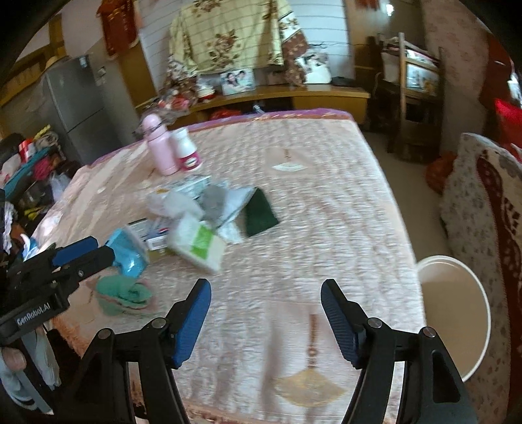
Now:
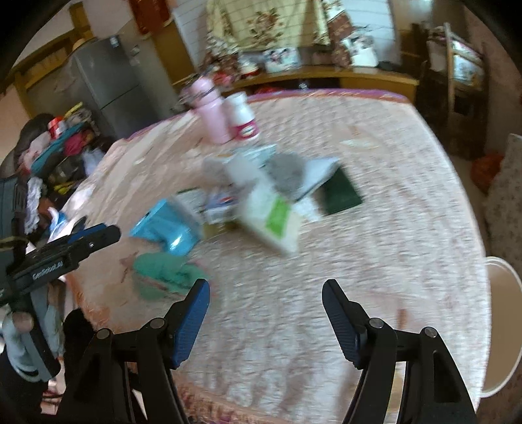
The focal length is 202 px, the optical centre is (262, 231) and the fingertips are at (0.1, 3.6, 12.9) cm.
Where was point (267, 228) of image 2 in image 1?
[191, 252]
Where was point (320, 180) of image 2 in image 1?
[237, 209]
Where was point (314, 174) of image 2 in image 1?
[232, 203]
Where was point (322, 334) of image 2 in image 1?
[241, 337]
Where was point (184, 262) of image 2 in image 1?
[134, 282]
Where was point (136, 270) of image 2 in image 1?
[99, 290]
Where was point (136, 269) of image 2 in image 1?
[99, 290]
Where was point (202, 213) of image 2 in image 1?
[145, 241]
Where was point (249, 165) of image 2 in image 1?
[183, 199]
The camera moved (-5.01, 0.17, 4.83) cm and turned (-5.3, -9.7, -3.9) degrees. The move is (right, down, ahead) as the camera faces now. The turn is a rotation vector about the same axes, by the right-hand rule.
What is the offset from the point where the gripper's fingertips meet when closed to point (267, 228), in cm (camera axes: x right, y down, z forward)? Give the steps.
In image 1: (191, 252)
Lens distortion: too large to triangulate
Depth ≈ 19.9 cm
Right of the camera = (x − centre x) × depth ÷ focal length = (267 − 262) × 19.9 ÷ 202 = 0.5 cm
Down from the camera = (y − centre y) × depth ÷ focal length = (228 − 231) × 19.9 ÷ 202 = -0.3 cm
From the fingertips = (right, down, depth) − fingertips = (0.5, -0.3, 19.9) − (0.1, 3.6, 12.9) = (0.4, -3.9, 7.0) cm
Is that point where the fingertips would close? no
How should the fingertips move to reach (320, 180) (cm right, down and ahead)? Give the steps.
In image 1: (237, 209)
Lens distortion: small
Corrected for the turn = (237, 209) rotated by (5.3, 9.7, 3.9) degrees = (273, 190)
Shift in x = 273 − 320 = -47 px
Pixels from centre = 273 − 262 = 11 px
Depth = (focal length × move right − pixels from centre × move ahead) ÷ shift = (202 × (-5.01) − 11 × 4.83) ÷ (-47) = (-1012.02 − 53.13) ÷ (-47) = -1065.15 ÷ (-47) = 22.7 cm
Right of the camera ≈ 6.8 cm
Down from the camera ≈ -6.0 cm
From the fingertips = (right, down, depth) − fingertips = (6.8, -6.0, 22.7) − (0.1, 3.6, 12.9) = (6.7, -9.6, 9.8) cm
Is that point where the fingertips would close? no
